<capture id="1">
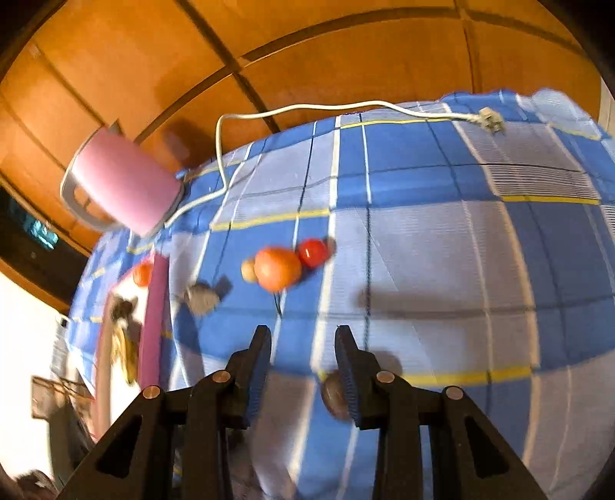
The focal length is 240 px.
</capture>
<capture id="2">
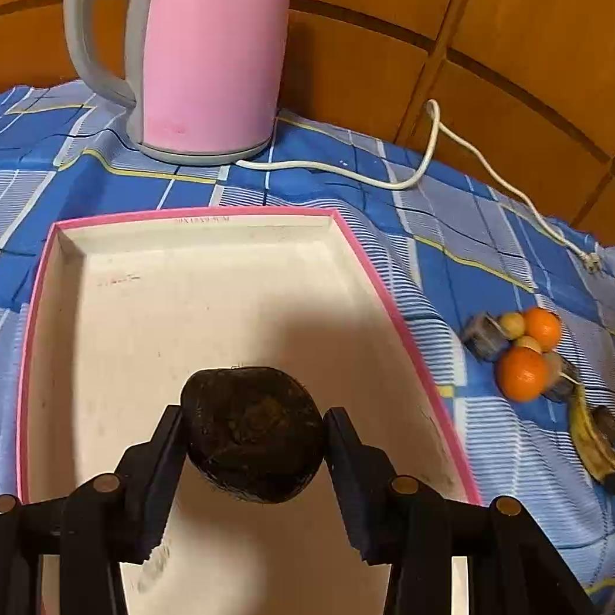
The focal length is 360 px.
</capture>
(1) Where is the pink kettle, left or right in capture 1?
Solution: left
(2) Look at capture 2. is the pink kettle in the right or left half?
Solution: left
